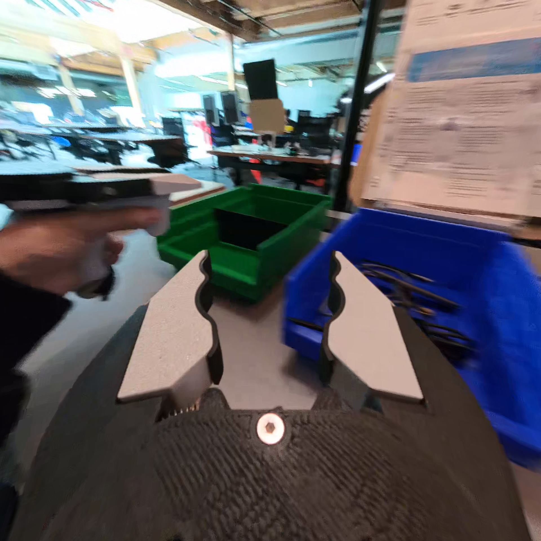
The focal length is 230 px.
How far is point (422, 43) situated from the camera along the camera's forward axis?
1.349ft

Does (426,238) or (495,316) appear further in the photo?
(426,238)

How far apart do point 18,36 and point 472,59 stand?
7.063 m

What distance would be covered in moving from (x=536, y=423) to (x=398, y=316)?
0.189m

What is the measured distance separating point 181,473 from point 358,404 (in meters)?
0.048

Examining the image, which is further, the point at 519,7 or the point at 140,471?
the point at 519,7

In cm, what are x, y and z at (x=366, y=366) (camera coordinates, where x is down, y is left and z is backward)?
(2.8, -2.8, -6.7)

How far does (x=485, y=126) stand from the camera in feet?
1.235

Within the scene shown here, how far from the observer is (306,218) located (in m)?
0.377

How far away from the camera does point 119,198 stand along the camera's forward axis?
183mm

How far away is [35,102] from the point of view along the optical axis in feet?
14.873

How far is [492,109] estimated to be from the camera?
14.65 inches

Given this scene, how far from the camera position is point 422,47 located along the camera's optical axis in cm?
41.1

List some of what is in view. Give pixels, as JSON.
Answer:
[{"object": "cables", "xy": [410, 290]}]

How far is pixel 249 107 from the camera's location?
1839mm

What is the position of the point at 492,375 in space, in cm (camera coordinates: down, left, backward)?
(10.6, -22.4, -22.8)

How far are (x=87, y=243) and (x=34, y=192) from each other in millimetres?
50

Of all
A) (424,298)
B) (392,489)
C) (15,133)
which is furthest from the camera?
(15,133)
